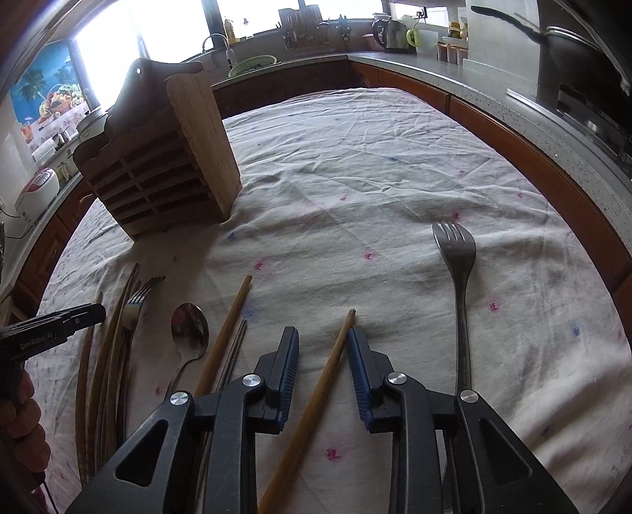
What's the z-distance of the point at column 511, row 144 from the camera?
Its depth is about 0.240 metres.
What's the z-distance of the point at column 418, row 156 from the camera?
Its depth is about 0.221 metres.
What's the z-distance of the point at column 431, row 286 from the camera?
Its depth is about 0.135 metres.
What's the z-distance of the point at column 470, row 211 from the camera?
Its depth is about 0.166 metres.
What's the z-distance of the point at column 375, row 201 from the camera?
Its depth is about 0.187 metres.
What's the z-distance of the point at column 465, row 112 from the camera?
Its depth is about 0.324 metres.
